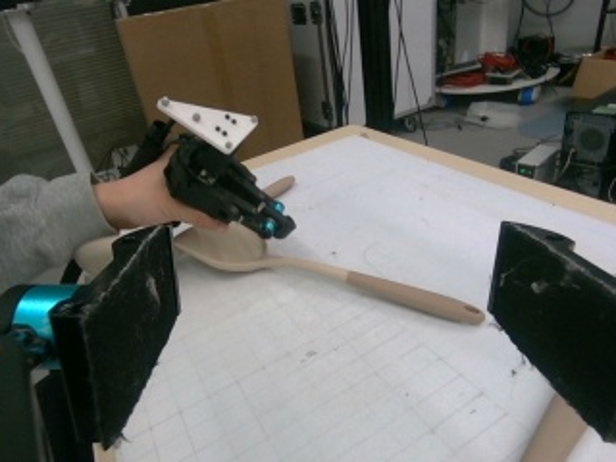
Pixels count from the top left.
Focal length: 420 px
Query: Next: the spot at x=528, y=289 or the spot at x=305, y=437, which is closer to the camera?
(a) the spot at x=305, y=437
(b) the spot at x=528, y=289
Result: b
Query: For this image, determine the depth of the spot at x=593, y=357.
(a) 13.2 cm
(b) 7.2 cm
Result: b
Query: Relative to the camera, is the spot at x=495, y=237 nearer than the spot at x=160, y=27?
(a) Yes
(b) No
Result: a
Query: Nearer to camera: the spot at x=468, y=347, or the spot at x=99, y=222?
(a) the spot at x=468, y=347
(b) the spot at x=99, y=222
Result: a
Query: Give me the direct distance from the spot at x=160, y=27 to the spot at x=495, y=237.
(a) 171.4 cm
(b) 118.8 cm
Result: a
